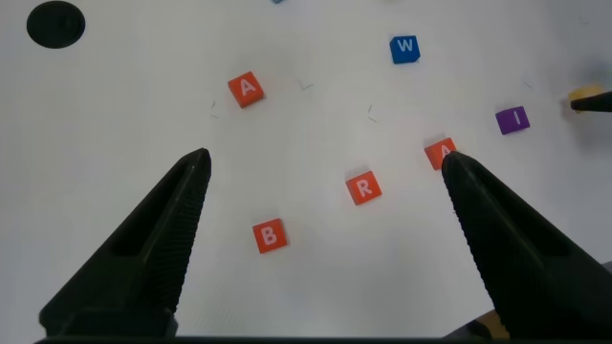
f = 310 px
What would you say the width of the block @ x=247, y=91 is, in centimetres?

3.0 cm or so.

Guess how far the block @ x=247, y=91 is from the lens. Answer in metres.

Estimated at 0.342 m.

